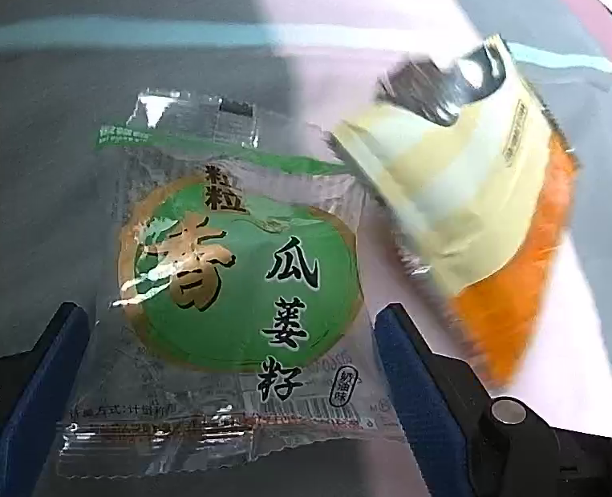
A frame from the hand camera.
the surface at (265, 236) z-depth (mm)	102
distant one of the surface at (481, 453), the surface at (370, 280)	surface at (370, 280)
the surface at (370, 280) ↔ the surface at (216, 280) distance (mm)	80
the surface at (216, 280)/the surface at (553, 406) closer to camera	surface at (216, 280)
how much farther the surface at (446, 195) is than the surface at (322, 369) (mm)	31
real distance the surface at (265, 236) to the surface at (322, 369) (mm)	31
